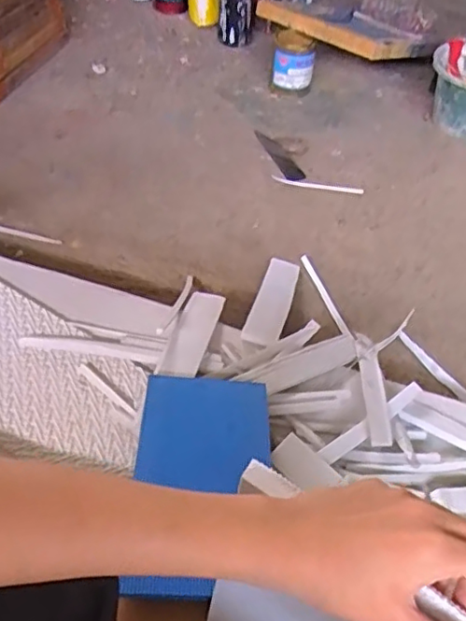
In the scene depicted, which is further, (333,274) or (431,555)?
(333,274)

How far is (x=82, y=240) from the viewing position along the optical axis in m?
1.112

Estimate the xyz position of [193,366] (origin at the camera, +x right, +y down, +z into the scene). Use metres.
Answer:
(-0.054, 0.077, 0.813)

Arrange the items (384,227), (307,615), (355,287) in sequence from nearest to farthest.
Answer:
(307,615) < (355,287) < (384,227)

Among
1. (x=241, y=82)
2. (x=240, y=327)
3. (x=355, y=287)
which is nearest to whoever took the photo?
(x=240, y=327)

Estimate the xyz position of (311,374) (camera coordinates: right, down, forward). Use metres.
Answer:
(0.109, 0.090, 0.824)

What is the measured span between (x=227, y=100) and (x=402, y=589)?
4.722 feet

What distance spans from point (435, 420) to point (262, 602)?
37.5cm

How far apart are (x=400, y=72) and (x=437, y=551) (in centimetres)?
164.5

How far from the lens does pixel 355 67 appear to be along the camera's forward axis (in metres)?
1.682

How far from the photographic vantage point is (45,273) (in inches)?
36.90

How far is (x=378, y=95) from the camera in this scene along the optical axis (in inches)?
62.56

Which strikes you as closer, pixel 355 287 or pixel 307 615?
pixel 307 615

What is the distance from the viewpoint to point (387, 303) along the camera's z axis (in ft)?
3.515

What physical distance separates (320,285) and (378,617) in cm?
82.3

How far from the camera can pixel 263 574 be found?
11.26 inches

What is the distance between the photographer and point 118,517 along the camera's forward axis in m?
0.286

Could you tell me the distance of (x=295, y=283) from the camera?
1060mm

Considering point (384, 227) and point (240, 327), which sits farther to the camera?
point (384, 227)

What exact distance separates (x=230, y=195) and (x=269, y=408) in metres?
0.567

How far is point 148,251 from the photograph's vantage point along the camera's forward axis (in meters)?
1.107

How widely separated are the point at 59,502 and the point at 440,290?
0.945m

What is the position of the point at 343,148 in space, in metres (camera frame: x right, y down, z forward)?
(0.258, -0.377, 1.402)
